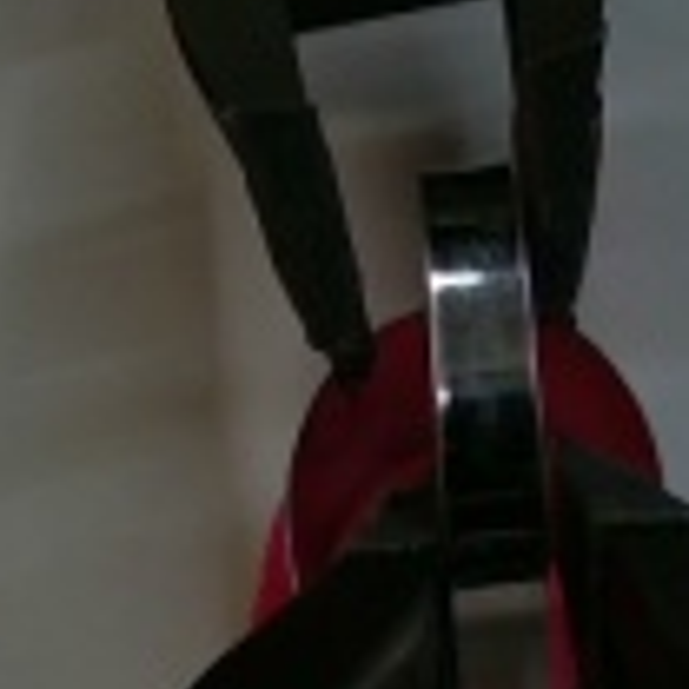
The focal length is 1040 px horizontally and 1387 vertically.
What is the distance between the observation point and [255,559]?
0.207 metres

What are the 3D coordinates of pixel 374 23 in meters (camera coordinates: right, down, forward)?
(0.008, -0.063, 0.276)

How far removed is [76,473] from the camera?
0.725 feet

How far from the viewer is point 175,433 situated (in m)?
0.223

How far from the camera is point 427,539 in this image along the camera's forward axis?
114 mm

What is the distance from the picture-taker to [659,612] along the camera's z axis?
9.4 cm

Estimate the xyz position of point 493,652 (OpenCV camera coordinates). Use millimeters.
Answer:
(19, 30, 132)

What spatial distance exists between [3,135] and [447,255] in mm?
168

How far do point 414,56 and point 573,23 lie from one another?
0.111 meters

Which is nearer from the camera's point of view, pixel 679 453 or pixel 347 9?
pixel 679 453

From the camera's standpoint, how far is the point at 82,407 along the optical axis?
0.751 ft

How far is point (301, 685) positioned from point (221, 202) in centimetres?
17.4

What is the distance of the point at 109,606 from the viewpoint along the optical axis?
0.675 ft

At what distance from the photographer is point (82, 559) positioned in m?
0.211

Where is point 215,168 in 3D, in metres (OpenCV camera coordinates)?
(-0.031, -0.032, 0.258)

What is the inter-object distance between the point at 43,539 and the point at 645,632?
0.147 meters

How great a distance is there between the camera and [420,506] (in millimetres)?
123

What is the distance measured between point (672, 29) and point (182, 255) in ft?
0.433
